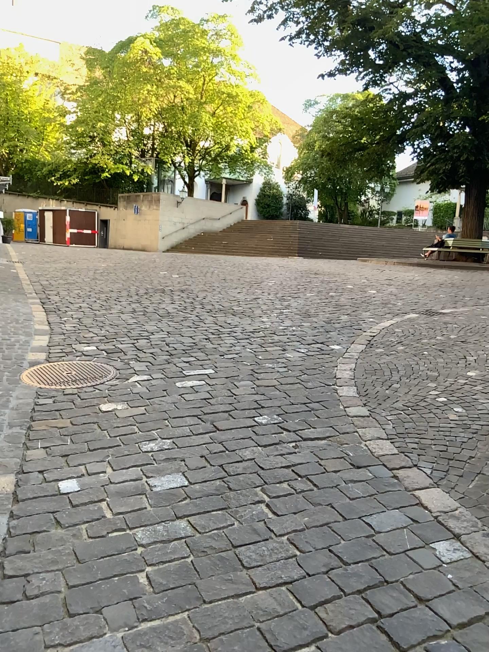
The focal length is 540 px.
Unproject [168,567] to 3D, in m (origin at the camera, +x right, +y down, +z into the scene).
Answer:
(-0.29, 0.95, 2.06)

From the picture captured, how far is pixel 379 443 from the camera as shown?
10.9 ft

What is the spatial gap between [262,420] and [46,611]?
2.00m

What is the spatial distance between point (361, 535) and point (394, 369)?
2.64 metres

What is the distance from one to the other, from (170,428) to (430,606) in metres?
1.86

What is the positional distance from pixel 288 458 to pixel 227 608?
127 centimetres

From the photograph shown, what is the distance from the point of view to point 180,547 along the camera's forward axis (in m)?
2.19

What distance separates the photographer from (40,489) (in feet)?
8.40

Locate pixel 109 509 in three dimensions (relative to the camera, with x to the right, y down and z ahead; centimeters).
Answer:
(-60, 85, 243)

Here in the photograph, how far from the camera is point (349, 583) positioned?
6.74ft

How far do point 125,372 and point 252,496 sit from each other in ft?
6.99

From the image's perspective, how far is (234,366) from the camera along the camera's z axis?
479 cm

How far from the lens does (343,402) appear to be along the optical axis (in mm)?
4047

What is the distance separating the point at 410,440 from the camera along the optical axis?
11.0 ft

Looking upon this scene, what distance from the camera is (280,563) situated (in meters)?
2.14

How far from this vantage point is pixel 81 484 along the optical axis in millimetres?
2633

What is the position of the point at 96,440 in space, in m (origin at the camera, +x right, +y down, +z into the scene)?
(-0.85, 0.70, 3.14)

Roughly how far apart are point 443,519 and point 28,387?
2.91m
